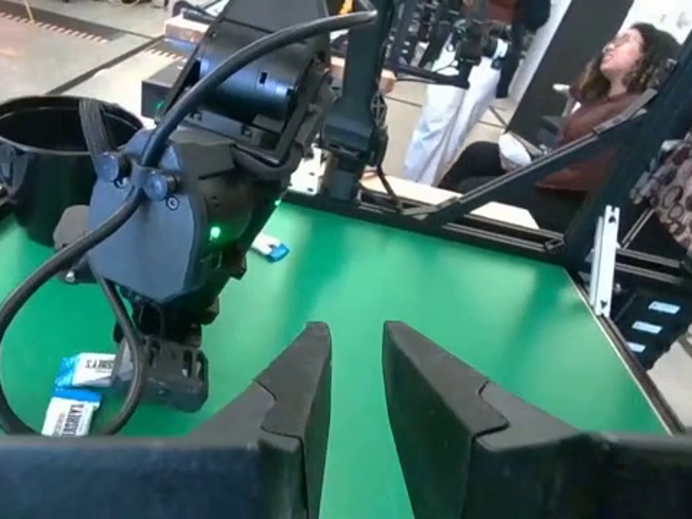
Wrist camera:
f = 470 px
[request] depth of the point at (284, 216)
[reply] The camera is 63.1 centimetres from the point at (284, 216).
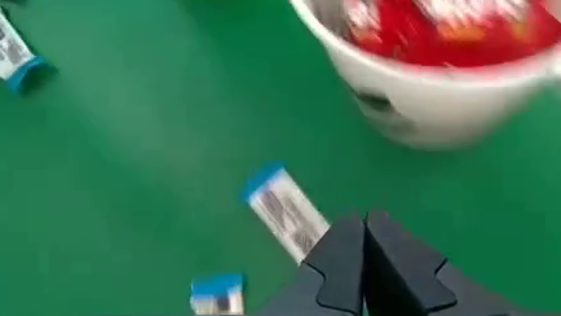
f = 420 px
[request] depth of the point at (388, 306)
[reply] The camera is 7.6 centimetres from the point at (388, 306).
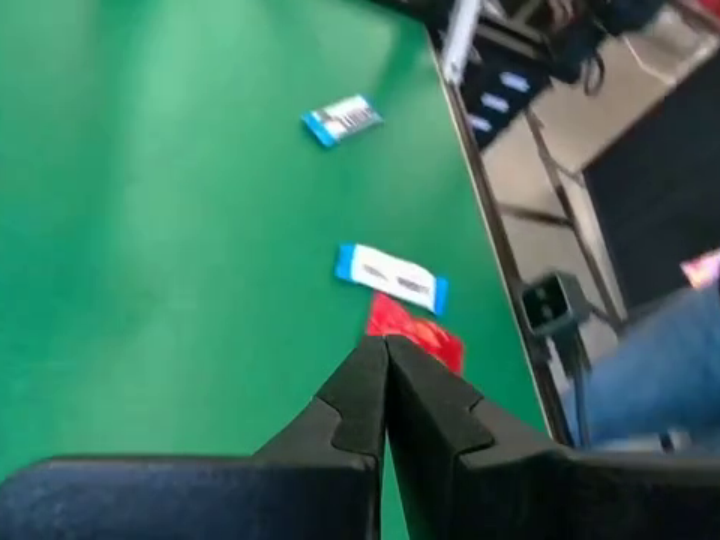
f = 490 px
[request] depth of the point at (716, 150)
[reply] The camera is 179.9 centimetres from the point at (716, 150).
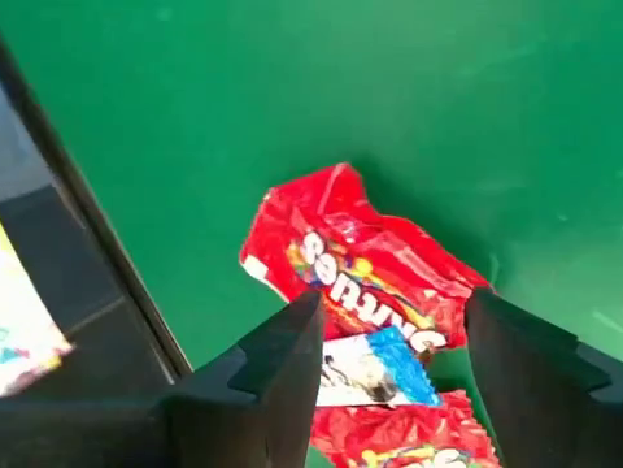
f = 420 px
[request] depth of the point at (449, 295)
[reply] The camera is 11.7 centimetres from the point at (449, 295).
